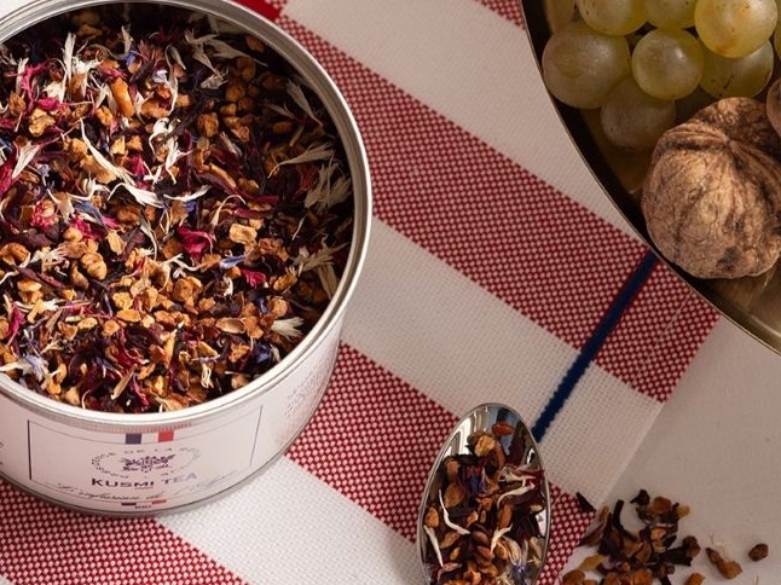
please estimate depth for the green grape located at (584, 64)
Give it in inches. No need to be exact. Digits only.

21

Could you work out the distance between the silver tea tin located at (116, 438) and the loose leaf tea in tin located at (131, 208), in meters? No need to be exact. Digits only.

0.06

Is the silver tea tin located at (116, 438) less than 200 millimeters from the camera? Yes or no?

No

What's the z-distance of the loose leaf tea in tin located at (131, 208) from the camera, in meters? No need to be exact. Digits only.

0.57

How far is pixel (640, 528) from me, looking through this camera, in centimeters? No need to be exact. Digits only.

61

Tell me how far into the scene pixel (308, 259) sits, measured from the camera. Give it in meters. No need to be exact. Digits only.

0.56

